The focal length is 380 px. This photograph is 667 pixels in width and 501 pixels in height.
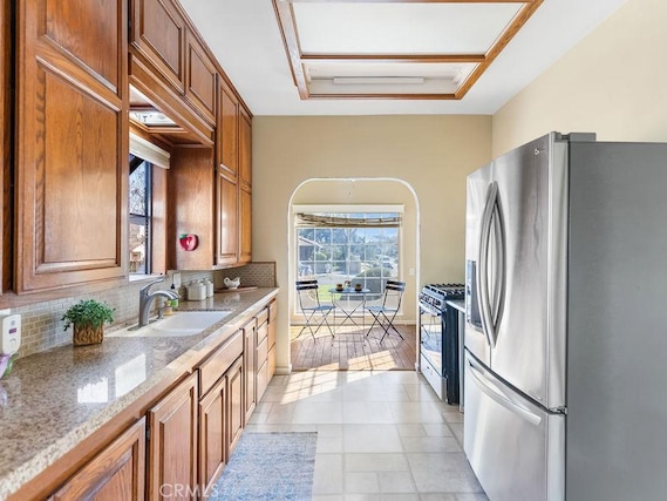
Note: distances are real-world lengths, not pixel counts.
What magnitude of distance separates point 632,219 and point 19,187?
6.57ft

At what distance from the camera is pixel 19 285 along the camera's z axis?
1063mm

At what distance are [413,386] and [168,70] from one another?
326 cm

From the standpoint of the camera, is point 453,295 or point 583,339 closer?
point 583,339

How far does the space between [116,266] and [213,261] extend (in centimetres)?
139

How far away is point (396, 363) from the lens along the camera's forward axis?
4.43 metres

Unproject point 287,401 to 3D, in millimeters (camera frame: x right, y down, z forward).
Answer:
(-396, 1319, 3346)

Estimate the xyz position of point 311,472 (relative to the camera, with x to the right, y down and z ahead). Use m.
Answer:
(-0.13, 1.35, 2.34)

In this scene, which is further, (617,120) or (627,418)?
(617,120)

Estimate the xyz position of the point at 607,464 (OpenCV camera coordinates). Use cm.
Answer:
(104, 81, 143)

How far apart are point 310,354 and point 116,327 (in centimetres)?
297

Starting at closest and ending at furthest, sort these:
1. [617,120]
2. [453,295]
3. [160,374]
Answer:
1. [160,374]
2. [617,120]
3. [453,295]

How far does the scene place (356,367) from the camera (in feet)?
14.0

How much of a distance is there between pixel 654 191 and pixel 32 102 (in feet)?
6.80

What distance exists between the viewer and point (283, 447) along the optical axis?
103 inches

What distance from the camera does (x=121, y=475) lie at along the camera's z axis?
1.17m

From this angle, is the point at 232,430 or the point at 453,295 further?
the point at 453,295

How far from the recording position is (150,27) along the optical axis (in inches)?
69.6

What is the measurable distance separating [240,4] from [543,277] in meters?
2.11

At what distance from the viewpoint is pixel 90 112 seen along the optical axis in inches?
53.1

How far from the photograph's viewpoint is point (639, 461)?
4.65 feet

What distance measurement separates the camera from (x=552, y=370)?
1.45 m

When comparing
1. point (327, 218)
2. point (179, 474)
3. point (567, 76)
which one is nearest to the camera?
point (179, 474)
